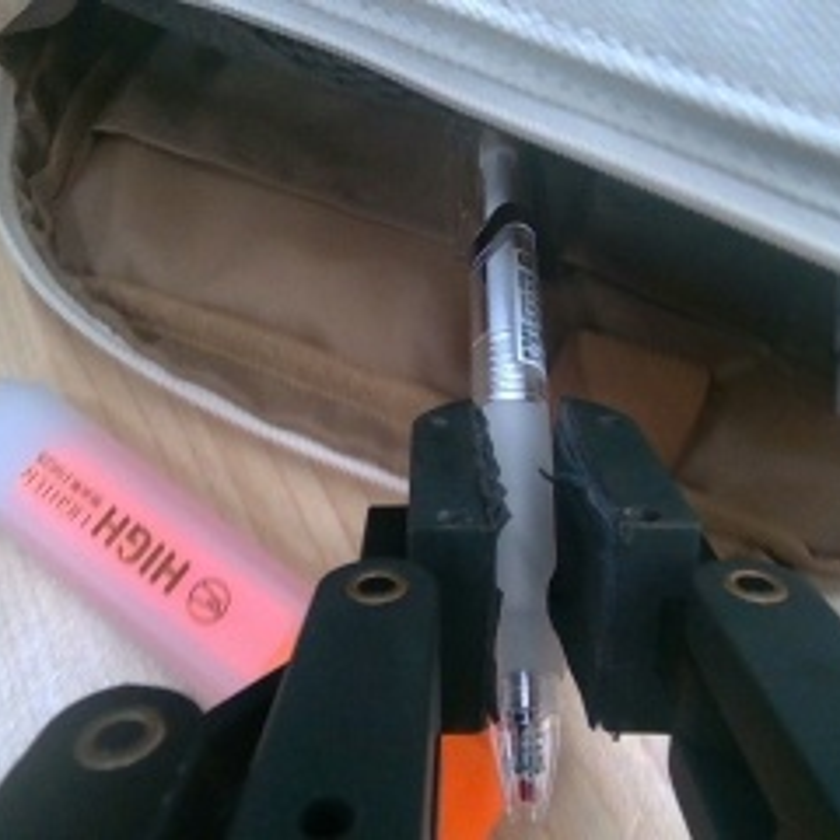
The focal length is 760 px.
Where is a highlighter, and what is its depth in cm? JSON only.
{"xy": [120, 533], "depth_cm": 12.9}
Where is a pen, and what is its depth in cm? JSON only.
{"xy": [509, 330], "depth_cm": 10.0}
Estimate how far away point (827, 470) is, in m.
0.13
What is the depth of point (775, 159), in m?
0.08
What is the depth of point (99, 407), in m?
0.15
